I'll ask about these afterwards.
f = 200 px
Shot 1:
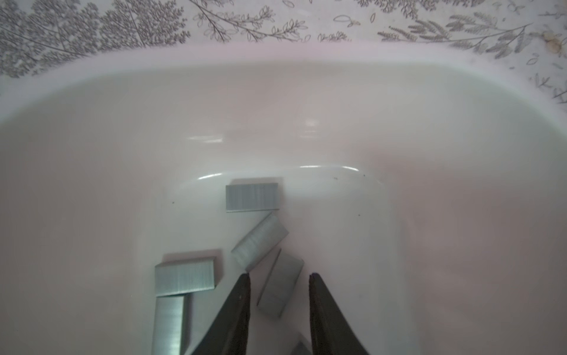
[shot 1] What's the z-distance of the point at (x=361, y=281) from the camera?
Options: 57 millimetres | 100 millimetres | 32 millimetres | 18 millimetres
100 millimetres
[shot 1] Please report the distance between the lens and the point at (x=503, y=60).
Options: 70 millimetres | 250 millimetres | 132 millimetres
132 millimetres
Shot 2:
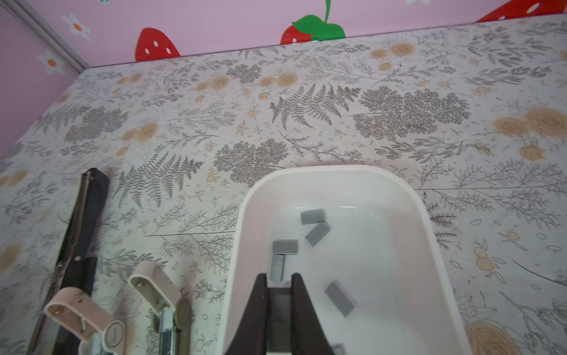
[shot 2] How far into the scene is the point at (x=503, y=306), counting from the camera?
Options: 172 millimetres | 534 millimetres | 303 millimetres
172 millimetres
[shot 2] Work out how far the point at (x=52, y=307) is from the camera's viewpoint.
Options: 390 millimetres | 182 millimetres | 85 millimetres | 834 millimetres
182 millimetres
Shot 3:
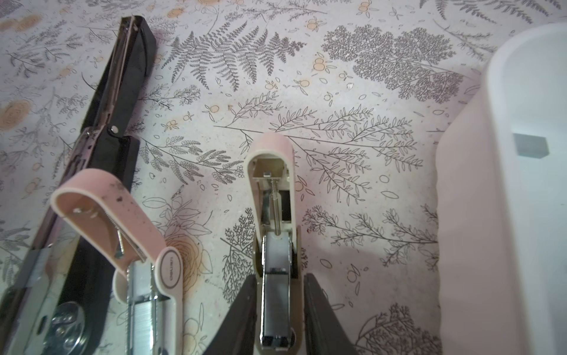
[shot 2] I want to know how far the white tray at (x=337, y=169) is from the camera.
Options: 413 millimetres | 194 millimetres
194 millimetres
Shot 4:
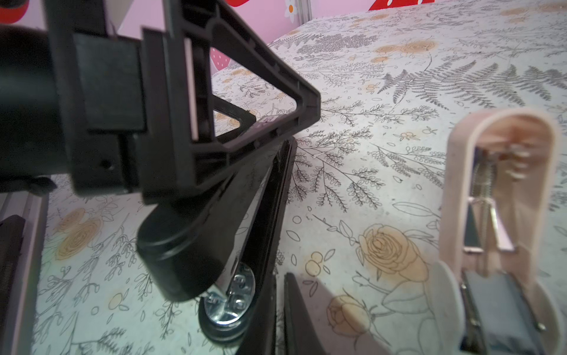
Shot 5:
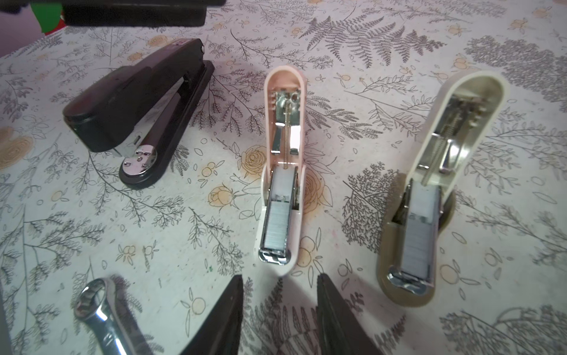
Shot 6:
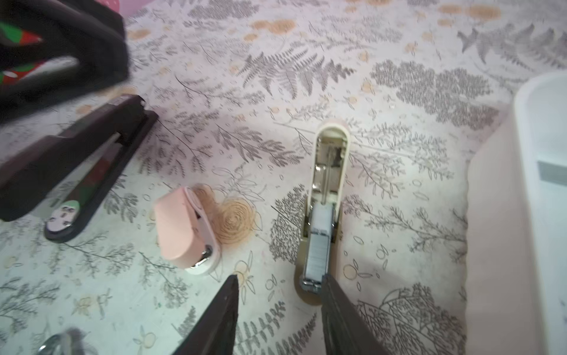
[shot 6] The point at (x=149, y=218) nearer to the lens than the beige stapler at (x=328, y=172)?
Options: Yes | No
No
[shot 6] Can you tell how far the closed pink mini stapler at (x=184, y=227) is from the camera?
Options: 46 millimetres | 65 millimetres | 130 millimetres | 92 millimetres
130 millimetres
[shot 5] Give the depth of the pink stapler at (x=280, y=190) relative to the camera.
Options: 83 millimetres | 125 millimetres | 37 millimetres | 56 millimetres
125 millimetres
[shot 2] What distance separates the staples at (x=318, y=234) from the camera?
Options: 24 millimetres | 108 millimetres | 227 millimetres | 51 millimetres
227 millimetres
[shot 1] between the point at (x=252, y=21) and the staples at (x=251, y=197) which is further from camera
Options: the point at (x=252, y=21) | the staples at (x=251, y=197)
the point at (x=252, y=21)
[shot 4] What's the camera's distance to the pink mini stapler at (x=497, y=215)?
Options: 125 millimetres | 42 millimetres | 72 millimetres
72 millimetres
